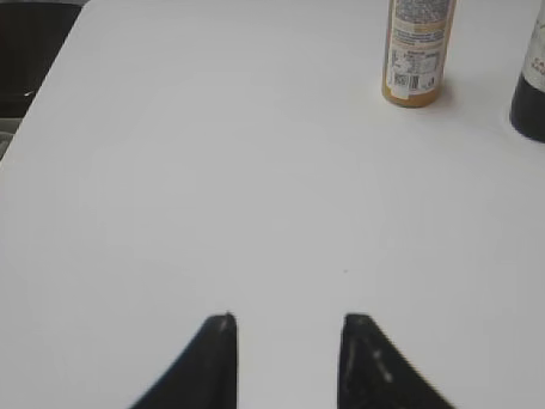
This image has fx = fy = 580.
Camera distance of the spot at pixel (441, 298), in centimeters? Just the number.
34.7
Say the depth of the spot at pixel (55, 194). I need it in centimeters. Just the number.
42.0
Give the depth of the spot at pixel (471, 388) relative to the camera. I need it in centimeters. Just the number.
31.0
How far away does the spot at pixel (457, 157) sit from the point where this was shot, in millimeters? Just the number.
425
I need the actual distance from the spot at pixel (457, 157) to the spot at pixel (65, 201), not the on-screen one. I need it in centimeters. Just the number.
28.1
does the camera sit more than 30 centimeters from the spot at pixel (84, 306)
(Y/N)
Y.
